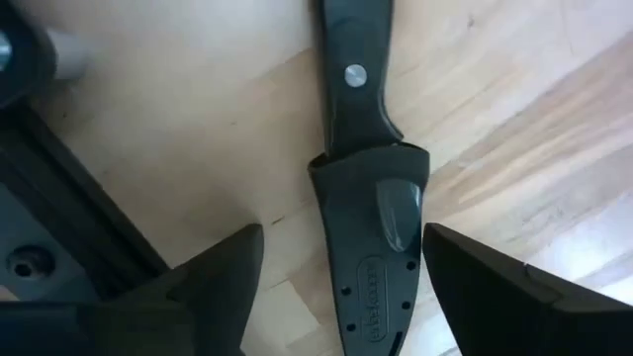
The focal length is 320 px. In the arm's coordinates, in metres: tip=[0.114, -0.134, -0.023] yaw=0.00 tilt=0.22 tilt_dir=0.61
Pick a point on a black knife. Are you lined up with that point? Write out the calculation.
Black knife: pixel (361, 178)
Spot straight below the gripper: (348, 237)
Gap right in the picture ≈ 0.000 m
Gap up in the picture ≈ 0.024 m
Picture right, in the arm's axes = (cos(yaw), sin(yaw)) = (cos(0.00), sin(0.00)) = (1.000, 0.000)
Picture up, in the arm's axes = (-sin(yaw), cos(yaw)) = (0.000, 1.000)
Move = gap right × picture right + gap up × picture up = 0.000 × (1.000, 0.000) + 0.024 × (0.000, 1.000) = (0.000, 0.024) m
Target = tip + move = (0.114, -0.134) + (0.000, 0.024) = (0.114, -0.110) m
Length of the move = √(0.000² + 0.024²) = 0.024 m
Lined up (within 0.02 m)? 0.024 ≥ 0.02, so no
